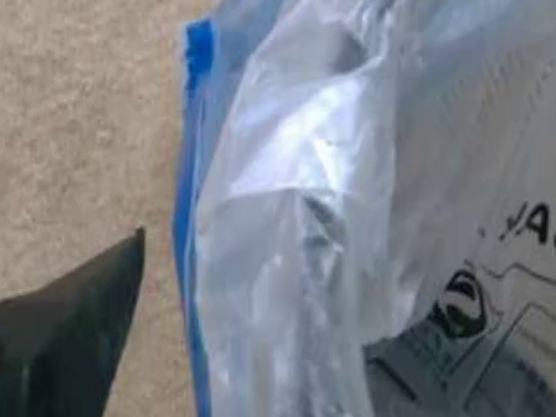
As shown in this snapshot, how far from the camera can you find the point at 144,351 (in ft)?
1.139

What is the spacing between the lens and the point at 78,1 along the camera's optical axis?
420 mm

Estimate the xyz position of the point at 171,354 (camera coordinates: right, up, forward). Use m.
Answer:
(-0.059, -0.063, 0.348)

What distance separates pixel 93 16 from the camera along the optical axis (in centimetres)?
41.7

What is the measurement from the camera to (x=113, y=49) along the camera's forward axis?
16.18 inches

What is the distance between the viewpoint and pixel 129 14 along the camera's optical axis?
419 millimetres

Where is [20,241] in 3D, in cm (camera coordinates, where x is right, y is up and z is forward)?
(-14.9, -1.5, 36.8)

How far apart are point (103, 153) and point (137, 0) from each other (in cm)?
8.7

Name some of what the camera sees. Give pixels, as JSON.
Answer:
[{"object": "crinkly bag", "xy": [482, 133]}]

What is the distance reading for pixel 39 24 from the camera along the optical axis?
1.359ft

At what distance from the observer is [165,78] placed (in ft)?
1.331

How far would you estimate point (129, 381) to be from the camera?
34.0cm
